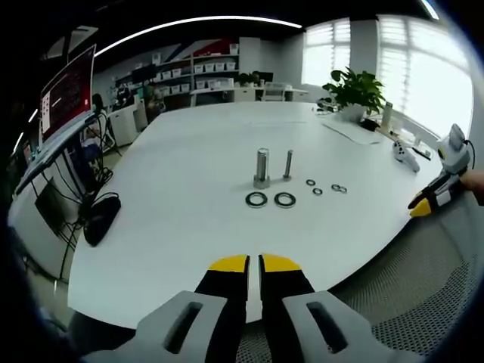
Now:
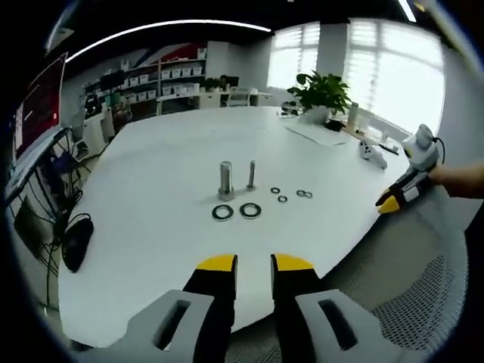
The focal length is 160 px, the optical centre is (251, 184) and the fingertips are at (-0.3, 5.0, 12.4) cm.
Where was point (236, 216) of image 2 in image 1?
[270, 204]
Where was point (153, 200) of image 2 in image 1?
[185, 184]
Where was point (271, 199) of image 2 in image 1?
[306, 190]
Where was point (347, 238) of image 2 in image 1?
[379, 237]
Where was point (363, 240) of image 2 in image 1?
[394, 241]
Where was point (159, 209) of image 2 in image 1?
[191, 193]
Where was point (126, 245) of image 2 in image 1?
[153, 225]
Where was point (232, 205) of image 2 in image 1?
[266, 193]
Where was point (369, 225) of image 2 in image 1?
[399, 228]
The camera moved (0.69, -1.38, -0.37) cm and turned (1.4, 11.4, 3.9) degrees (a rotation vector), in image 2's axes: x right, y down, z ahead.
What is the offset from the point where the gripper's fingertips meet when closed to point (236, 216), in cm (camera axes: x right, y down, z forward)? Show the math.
Match in image 1: (270, 204)
Lens distortion: small
Corrected for the turn = (270, 204) rotated by (-1.4, -11.4, -3.9) degrees = (240, 208)
Parallax in y = 208 − 216 = -8 px, too small to triangulate
Estimated depth ≈ 25.9 cm
Right of the camera ≈ -2.4 cm
Down from the camera ≈ 5.4 cm
From the fingertips = (right, down, depth) − fingertips = (-2.4, 5.4, 25.9) − (-0.3, 5.0, 12.4) = (-2.1, 0.4, 13.5) cm
Between the fingers? no
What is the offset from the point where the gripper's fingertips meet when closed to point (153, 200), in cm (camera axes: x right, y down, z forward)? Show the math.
Match in image 1: (185, 184)
Lens distortion: too large to triangulate
Estimated depth ≈ 27.1 cm
Right of the camera ≈ -19.3 cm
Down from the camera ≈ 3.3 cm
From the fingertips = (right, down, depth) − fingertips = (-19.3, 3.3, 27.1) − (-0.3, 5.0, 12.4) = (-19.0, -1.7, 14.7) cm
Between the fingers? no
